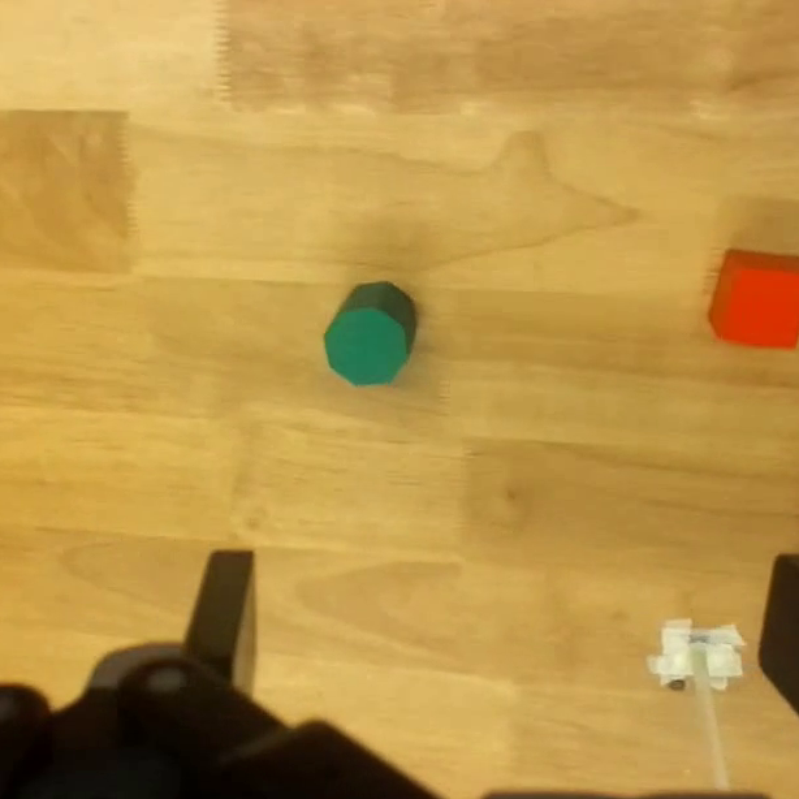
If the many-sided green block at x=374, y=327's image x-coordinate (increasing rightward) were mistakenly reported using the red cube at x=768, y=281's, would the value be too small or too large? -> too large
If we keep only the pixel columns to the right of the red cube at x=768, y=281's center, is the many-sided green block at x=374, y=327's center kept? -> no
